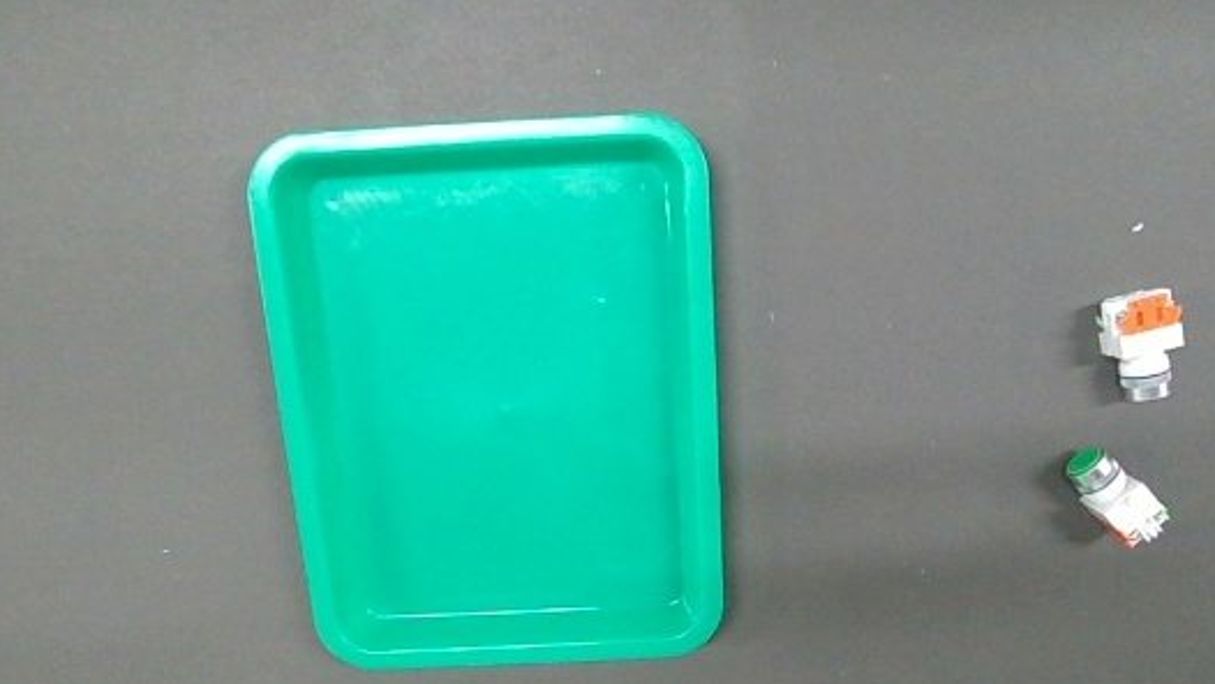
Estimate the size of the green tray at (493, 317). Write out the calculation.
True size ≈ 33.1 cm
Edges: (476, 122), (502, 663)
Apparent size = sqrt((502 - 476)^2 + (663 - 122)^2) = 542 px
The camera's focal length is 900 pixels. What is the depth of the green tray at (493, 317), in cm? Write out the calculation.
Depth = focal length * true size / apparent size = 900 * 33.1 / 542 = 55.0 cm
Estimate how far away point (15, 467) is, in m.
0.578
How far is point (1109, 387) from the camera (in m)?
0.563
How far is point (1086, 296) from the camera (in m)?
0.549
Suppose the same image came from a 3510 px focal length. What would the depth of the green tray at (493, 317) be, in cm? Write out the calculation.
Depth = focal length * true size / apparent size = 3510 * 33.1 / 542 = 214.4 cm
